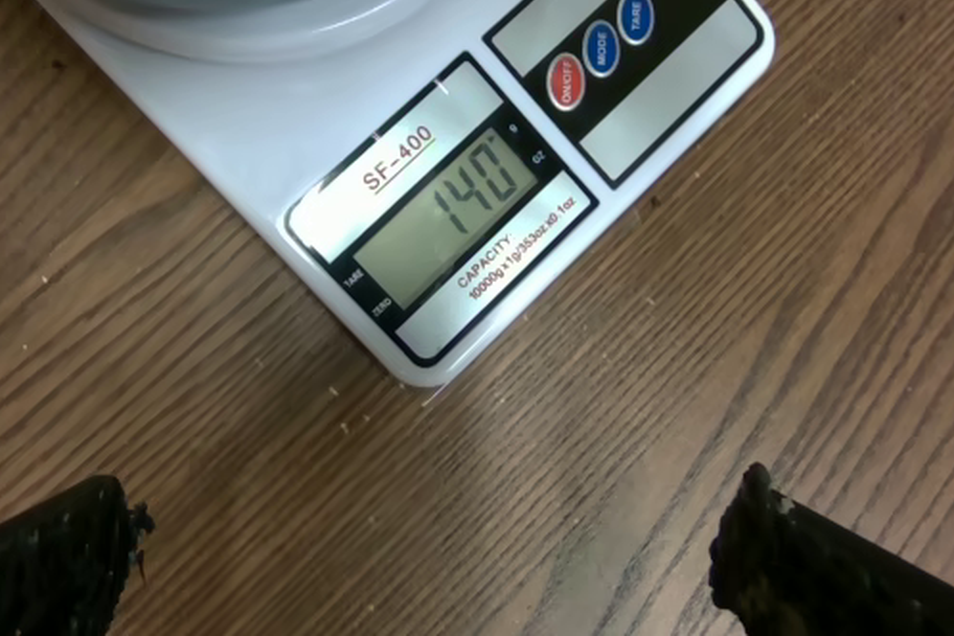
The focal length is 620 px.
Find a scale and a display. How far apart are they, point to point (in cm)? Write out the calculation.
Scale: at (431, 117), depth ≈ 16.6 cm
Display: at (479, 186), depth ≈ 16.8 cm
Difference across the image ≈ 2.2 cm
Depth difference = 16.8 - 16.6 = 0.2 cm
Distance = √(difference across the image² + depth difference²) = √(2.2² + 0.2²) = 2.2 cm
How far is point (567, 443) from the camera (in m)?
0.18
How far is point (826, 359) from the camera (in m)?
0.19
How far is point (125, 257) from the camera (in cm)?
17.6
